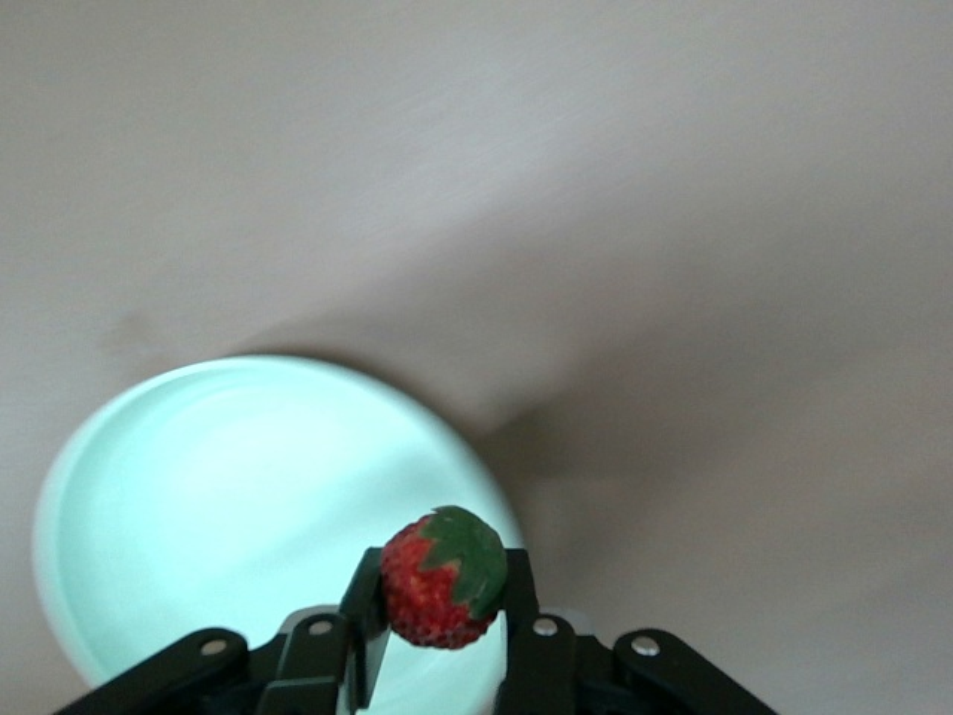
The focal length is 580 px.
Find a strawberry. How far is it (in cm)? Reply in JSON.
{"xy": [444, 562], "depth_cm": 13.3}
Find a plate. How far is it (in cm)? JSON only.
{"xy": [224, 498], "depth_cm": 25.0}
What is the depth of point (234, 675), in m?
0.107
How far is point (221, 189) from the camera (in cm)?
22.5
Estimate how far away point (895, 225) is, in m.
0.213
